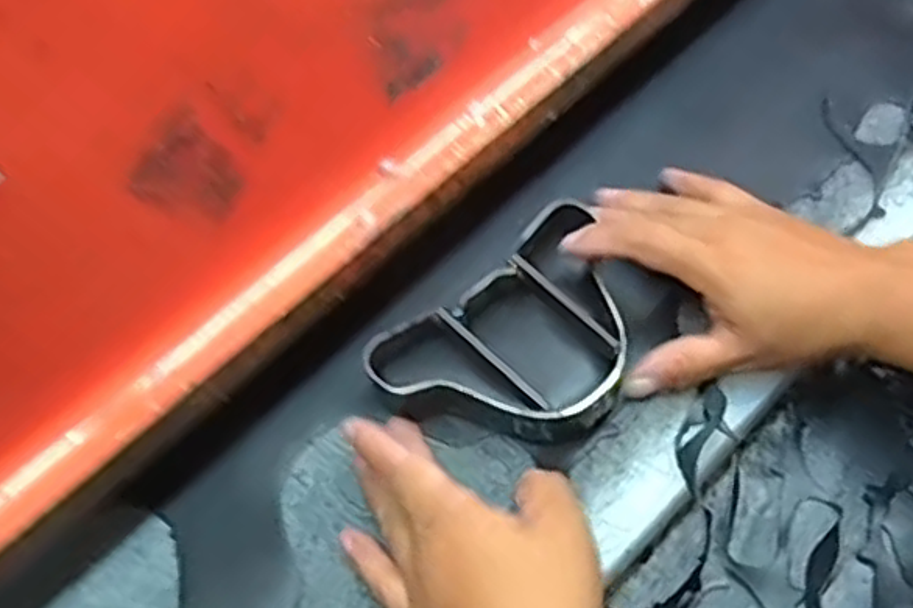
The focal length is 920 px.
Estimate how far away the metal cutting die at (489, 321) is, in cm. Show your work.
Edges: (369, 381), (591, 211)
Actual size ≈ 13.9 cm
Size in pixels = √((591 − 369)² + (381 − 211)²) = 280 px
Depth = focal length × actual size ÷ size in pixels = 920 × 13.9 ÷ 280 = 45.7 cm
